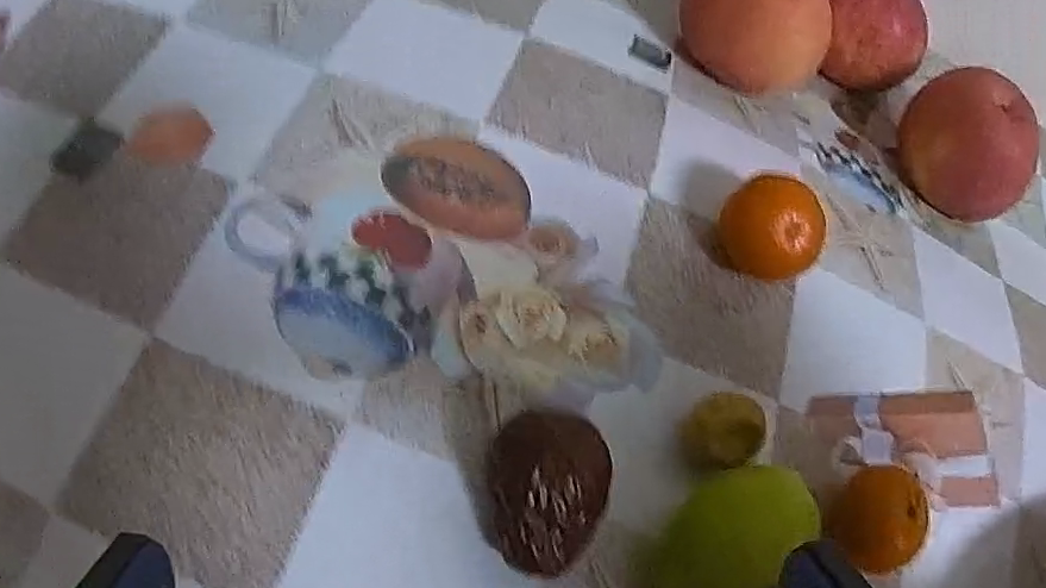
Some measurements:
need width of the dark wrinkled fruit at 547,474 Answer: 32 millimetres
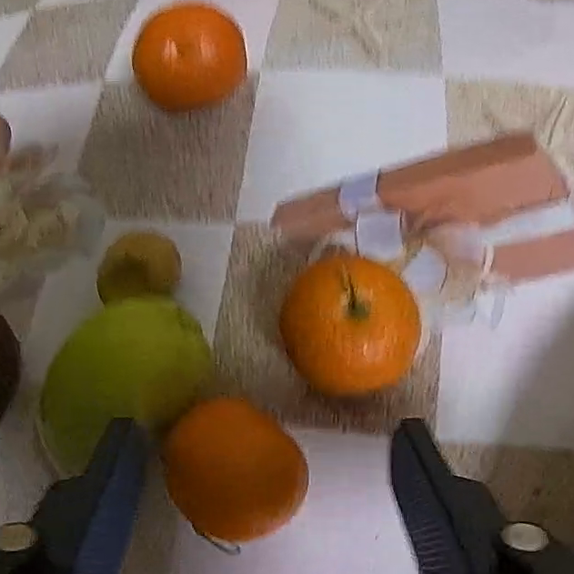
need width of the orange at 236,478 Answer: 34 millimetres
